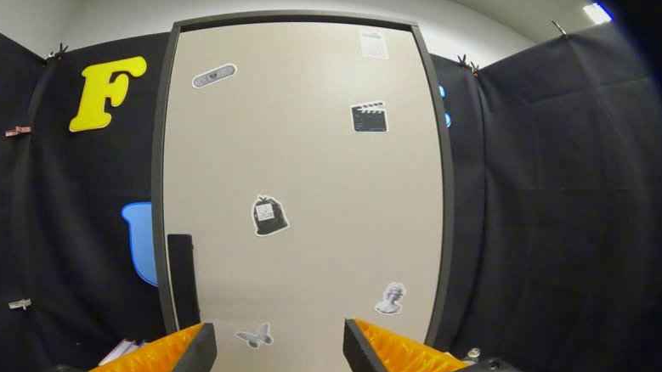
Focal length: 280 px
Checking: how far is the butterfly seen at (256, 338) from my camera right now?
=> It's 12.0 in away.
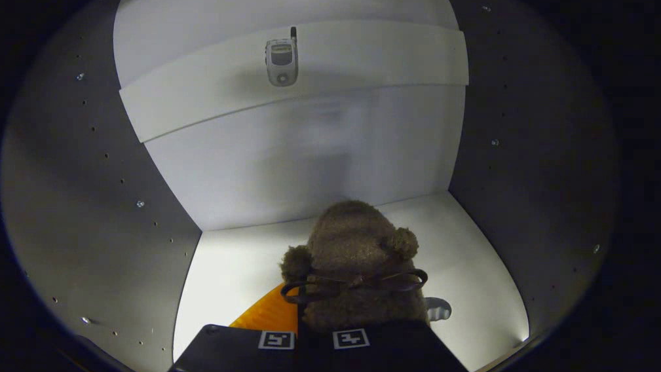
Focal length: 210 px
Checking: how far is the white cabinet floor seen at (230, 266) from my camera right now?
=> It's 8.0 in away.
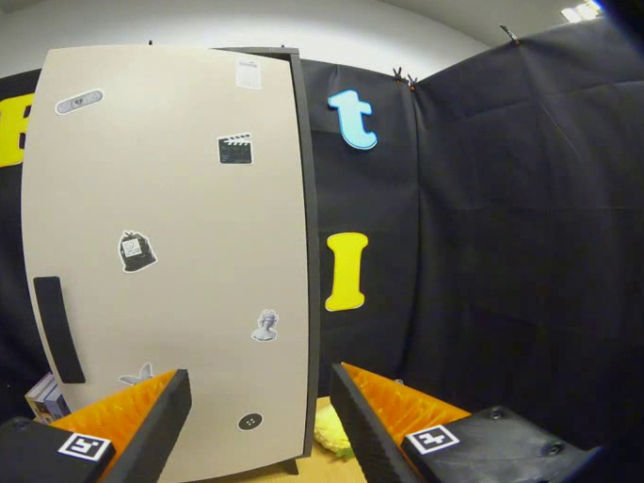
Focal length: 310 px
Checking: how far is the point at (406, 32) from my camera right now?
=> It's 45.9 in away.
